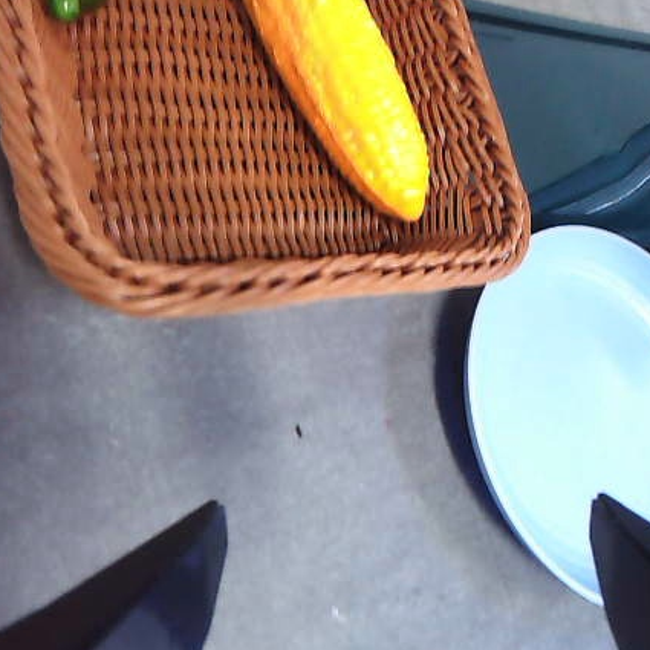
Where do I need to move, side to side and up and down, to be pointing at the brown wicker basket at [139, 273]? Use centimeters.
Left: 8.2 centimetres, up: 2.0 centimetres

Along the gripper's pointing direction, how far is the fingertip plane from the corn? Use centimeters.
20.9 centimetres

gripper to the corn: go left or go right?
Left

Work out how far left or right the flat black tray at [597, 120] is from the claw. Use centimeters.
Right: 12.3 centimetres

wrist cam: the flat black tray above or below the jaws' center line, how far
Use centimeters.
Up: 5.2 centimetres

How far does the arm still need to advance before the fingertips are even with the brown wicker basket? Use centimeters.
9.8 centimetres

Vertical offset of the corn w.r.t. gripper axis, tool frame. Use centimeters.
Up: 7.4 centimetres

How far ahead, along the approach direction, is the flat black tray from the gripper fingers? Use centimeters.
38.3 centimetres

